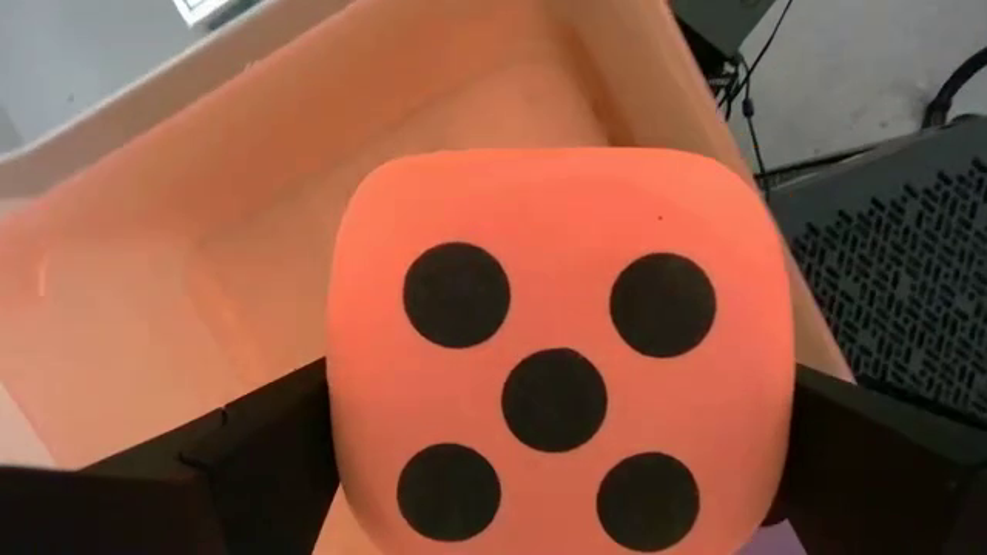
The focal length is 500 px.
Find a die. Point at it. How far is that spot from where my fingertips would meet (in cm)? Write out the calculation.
Where the fingertips would meet: pixel (543, 365), depth ≈ 10.9 cm
Die: pixel (563, 355), depth ≈ 7.7 cm
Ahead = object depth − fingertip depth = 7.7 − 10.9 = -3.2 cm
Right of the fingertips ≈ 0.0 cm
Down from the fingertips ≈ -0.7 cm
Total distance = √(ahead² + right² + down²) = √((-3.2)² + 0.0² + (-0.7)²) = 3.3 cm
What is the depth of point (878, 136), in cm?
97.5
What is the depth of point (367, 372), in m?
0.078
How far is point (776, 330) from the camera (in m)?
0.076
